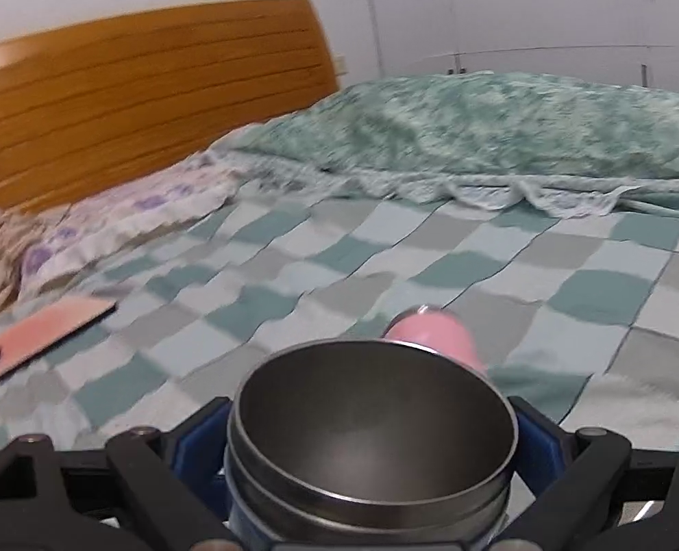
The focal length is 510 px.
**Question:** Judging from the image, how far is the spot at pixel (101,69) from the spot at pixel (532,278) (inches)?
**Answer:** 51.2 inches.

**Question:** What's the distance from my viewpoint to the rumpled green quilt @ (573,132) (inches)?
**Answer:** 32.3 inches.

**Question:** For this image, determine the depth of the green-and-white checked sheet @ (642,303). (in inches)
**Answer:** 18.0 inches.

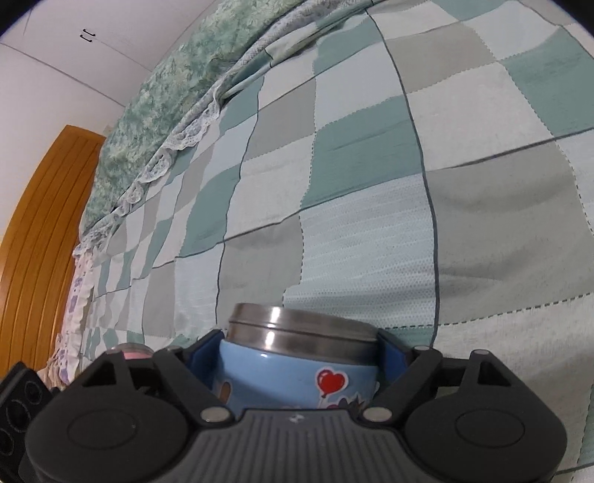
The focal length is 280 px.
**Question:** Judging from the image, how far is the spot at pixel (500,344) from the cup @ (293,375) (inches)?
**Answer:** 3.7 inches.

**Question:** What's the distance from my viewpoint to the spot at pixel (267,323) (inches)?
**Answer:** 4.4 inches.

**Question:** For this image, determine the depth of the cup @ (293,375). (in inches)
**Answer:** 4.0 inches.

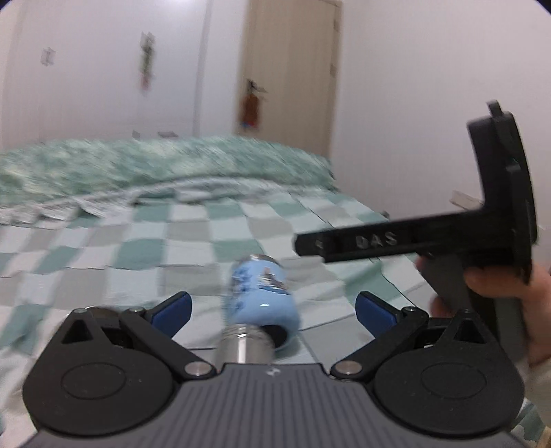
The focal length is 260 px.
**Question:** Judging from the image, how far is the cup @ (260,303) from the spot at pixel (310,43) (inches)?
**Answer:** 86.3 inches.

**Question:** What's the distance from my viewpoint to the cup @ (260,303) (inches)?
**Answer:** 10.3 inches.

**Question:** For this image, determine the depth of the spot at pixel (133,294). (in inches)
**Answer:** 12.7 inches.

